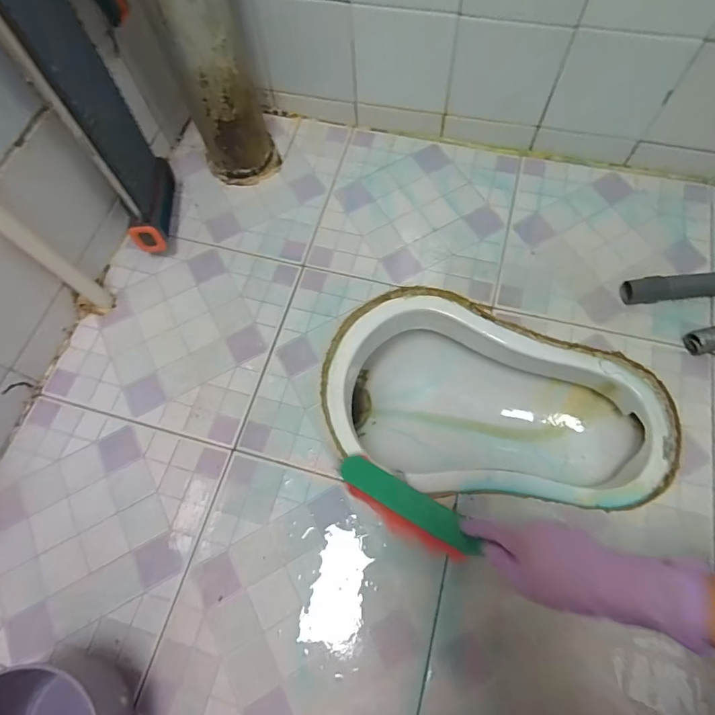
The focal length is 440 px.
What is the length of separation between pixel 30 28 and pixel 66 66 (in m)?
0.044

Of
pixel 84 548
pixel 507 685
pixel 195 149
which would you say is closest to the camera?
pixel 507 685

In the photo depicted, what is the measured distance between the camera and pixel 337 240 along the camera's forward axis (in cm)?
69.6

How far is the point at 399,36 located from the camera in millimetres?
629

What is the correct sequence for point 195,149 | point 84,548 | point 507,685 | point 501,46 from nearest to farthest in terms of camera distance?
point 507,685
point 84,548
point 501,46
point 195,149

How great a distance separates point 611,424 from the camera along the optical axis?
0.655 metres

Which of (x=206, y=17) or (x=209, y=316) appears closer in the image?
(x=206, y=17)

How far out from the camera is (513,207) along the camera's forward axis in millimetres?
707

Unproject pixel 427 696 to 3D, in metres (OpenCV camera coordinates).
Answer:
(0.077, 0.371, 0.478)

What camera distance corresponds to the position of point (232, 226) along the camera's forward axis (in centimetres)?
71.2

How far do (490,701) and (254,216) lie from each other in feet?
2.376

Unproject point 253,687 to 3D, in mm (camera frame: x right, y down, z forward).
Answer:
(-115, 363, 481)

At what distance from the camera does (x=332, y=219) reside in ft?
2.328

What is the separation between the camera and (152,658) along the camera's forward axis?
49.6 cm

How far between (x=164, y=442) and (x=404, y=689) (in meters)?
0.414

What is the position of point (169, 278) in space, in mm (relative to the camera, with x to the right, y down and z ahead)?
(-294, -124, 685)

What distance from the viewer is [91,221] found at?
632 mm

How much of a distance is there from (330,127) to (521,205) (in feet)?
1.194

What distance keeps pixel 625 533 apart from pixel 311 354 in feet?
1.493

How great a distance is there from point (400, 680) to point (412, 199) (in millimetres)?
659

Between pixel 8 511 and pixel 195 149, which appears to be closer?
pixel 8 511

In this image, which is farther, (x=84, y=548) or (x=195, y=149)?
(x=195, y=149)

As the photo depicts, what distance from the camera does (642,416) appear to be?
0.594 meters
